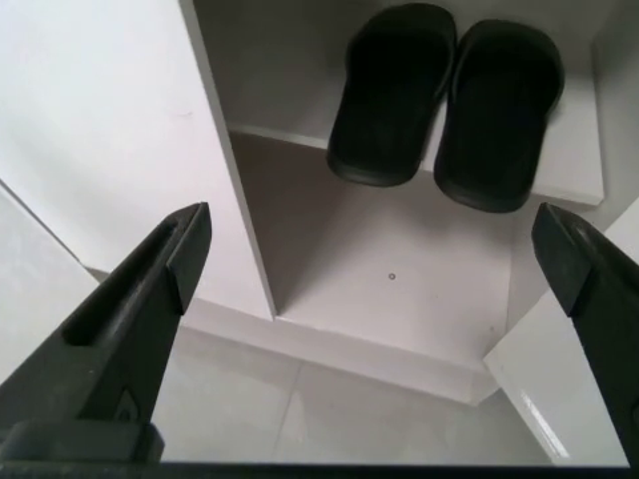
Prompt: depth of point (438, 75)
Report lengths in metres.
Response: 0.369

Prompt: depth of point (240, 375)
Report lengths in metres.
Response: 0.651

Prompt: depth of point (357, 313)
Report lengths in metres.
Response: 0.529

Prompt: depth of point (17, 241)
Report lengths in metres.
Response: 0.773

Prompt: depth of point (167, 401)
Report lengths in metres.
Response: 0.643

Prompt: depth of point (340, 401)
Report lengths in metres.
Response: 0.624

